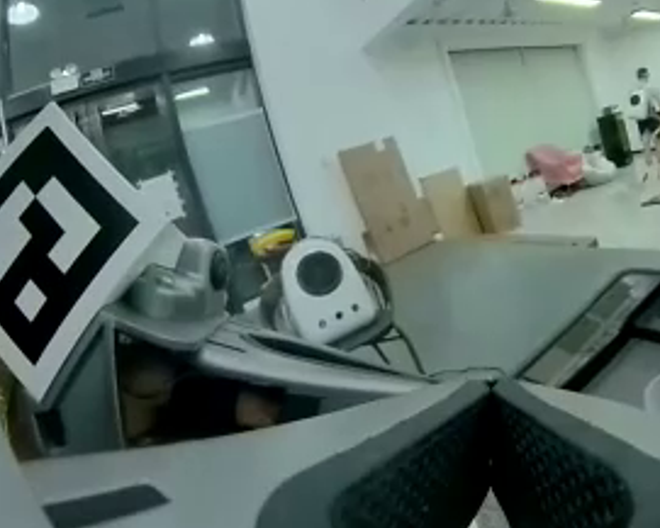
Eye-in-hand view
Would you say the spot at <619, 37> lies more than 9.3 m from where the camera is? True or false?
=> False.
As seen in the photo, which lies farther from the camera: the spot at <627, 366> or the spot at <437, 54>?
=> The spot at <437, 54>.
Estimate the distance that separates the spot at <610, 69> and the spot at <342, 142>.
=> 4.82 m.
